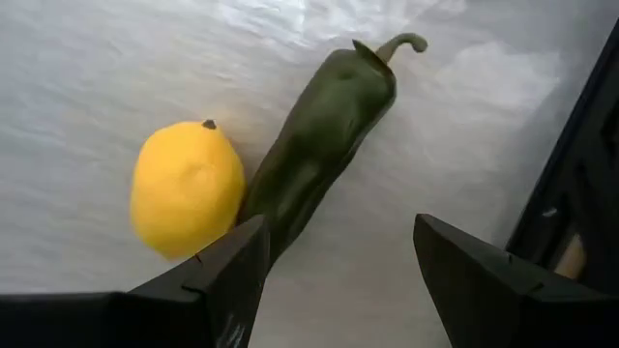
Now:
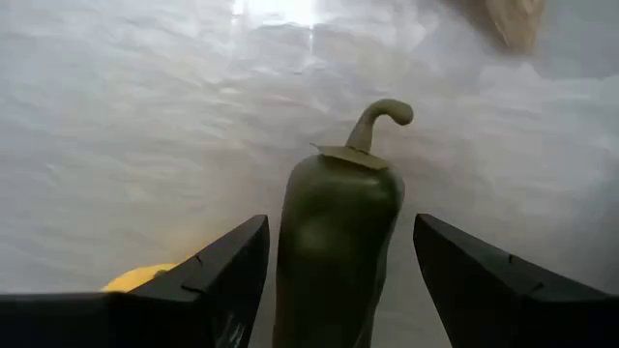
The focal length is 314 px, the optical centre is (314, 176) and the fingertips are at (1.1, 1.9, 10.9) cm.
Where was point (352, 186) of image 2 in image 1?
[369, 71]
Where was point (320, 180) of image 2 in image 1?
[351, 60]
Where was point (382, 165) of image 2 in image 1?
[392, 70]
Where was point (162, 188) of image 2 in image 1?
[204, 70]
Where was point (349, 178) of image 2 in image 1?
[370, 66]
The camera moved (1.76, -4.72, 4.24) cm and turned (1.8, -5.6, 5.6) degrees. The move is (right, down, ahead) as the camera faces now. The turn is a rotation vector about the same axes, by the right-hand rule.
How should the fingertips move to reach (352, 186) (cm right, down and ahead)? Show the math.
Match in image 1: (369, 71)
Lens distortion: small
Corrected for the turn = (369, 71) rotated by (-1.8, 5.6, -5.6) degrees = (390, 73)
Disparity in y = 73 - 186 = -113 px
Pixels from centre = 73 - 176 = -103 px
Depth = (focal length · move down - pixels from centre · move ahead) / disparity = (314 · (-4.72) - (-103) · 4.24) / (-113) = (-1482.08 - (-436.72)) / (-113) = -1045.36 / (-113) = 9.3 cm
Right of the camera = (x - centre x) · depth / focal length = (352 - 314) · 9.3 / 314 = 1.1 cm
Down from the camera = (y - centre y) · depth / focal length = (186 - 176) · 9.3 / 314 = 0.3 cm
From the fingertips = (right, down, depth) - fingertips = (1.1, 0.3, 9.3) - (1.1, 1.9, 10.9) = (0.0, -1.6, -1.6) cm
Would the fingertips close on that exact spot? no
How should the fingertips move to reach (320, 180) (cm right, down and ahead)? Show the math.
Match in image 1: (351, 60)
Lens distortion: small
Corrected for the turn = (351, 60) rotated by (-1.8, 5.6, -5.6) degrees = (371, 65)
Disparity in y = 65 - 180 = -115 px
Pixels from centre = 65 - 176 = -111 px
Depth = (focal length · move down - pixels from centre · move ahead) / disparity = (314 · (-4.72) - (-111) · 4.24) / (-115) = (-1482.08 - (-470.64)) / (-115) = -1011.44 / (-115) = 8.8 cm
Right of the camera = (x - centre x) · depth / focal length = (320 - 314) · 8.8 / 314 = 0.2 cm
Down from the camera = (y - centre y) · depth / focal length = (180 - 176) · 8.8 / 314 = 0.1 cm
From the fingertips = (right, down, depth) - fingertips = (0.2, 0.1, 8.8) - (1.1, 1.9, 10.9) = (-0.9, -1.8, -2.1) cm
Would the fingertips close on that exact spot? no
